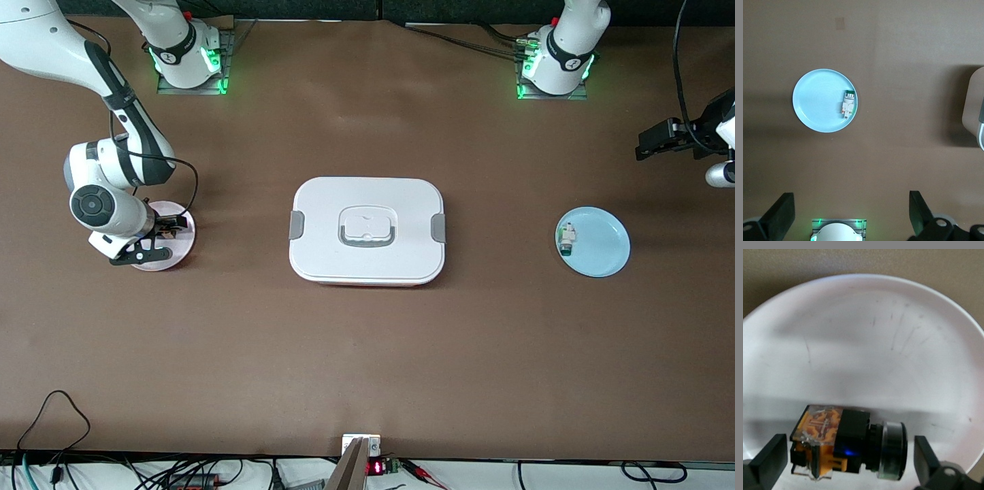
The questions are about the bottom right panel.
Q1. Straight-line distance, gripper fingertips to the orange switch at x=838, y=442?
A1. approximately 4 cm

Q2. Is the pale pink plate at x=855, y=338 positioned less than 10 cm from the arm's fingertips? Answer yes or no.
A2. yes

